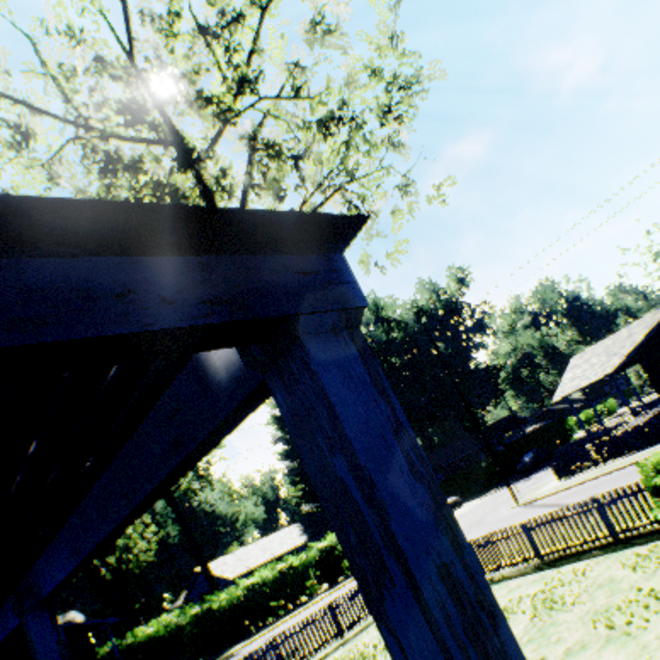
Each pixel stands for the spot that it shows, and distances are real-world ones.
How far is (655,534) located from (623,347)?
21962mm

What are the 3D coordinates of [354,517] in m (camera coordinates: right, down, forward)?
(0.07, 0.52, 1.46)

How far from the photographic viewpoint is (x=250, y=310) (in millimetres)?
1434

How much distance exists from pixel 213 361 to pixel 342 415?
84 centimetres

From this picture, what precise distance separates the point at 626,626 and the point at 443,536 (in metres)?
9.40

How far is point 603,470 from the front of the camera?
26.3 m

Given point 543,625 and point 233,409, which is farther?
point 543,625

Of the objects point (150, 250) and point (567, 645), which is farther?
point (567, 645)

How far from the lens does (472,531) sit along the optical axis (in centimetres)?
2857

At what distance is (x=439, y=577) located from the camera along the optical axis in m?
1.35

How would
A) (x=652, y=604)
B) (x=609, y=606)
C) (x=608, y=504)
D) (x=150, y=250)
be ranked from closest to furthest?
(x=150, y=250)
(x=652, y=604)
(x=609, y=606)
(x=608, y=504)

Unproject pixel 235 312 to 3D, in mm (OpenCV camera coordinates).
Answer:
(-231, -38, 1404)

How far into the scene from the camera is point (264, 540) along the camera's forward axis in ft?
184

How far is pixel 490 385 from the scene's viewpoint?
3042 inches

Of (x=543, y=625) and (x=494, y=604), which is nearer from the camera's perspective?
(x=494, y=604)

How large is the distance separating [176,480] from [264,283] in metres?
1.68

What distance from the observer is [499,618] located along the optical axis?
1381mm

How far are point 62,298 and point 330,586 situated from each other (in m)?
39.0

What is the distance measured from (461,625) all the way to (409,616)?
0.14 m

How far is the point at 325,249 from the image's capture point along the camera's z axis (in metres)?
1.71

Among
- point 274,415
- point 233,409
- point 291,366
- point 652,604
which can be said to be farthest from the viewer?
point 274,415

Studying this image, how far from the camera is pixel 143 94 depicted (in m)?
16.4

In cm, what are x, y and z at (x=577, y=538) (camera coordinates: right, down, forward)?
(689, 580, 1407)
